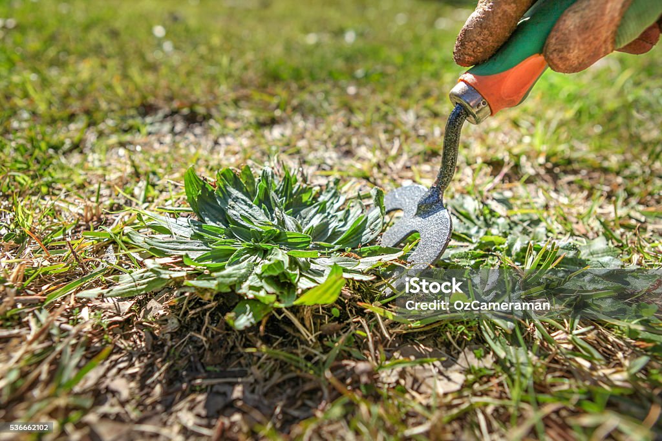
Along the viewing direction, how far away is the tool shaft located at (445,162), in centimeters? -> 35.6 cm
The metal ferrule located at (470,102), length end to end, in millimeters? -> 24 mm
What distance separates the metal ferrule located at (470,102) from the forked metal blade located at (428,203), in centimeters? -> 6.8 cm
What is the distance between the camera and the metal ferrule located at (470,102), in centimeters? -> 32.2 cm
